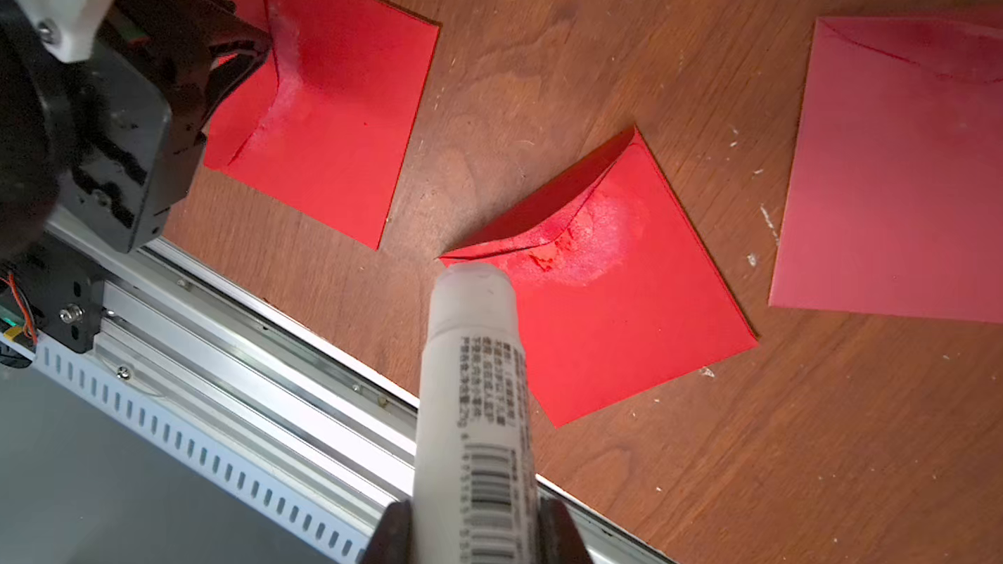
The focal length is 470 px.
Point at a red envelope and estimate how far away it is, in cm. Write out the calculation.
Location: (628, 311)
Opposite edges: (536, 191), (662, 382)
Span in the image = sqrt((662 - 536)^2 + (382 - 191)^2) = 229 px
Real span ≈ 10.8 cm
Depth = focal length * real span / span in the image = 470 * 10.8 / 229 = 22.2 cm
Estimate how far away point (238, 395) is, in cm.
31.5
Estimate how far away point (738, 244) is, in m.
0.203
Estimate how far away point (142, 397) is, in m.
0.336
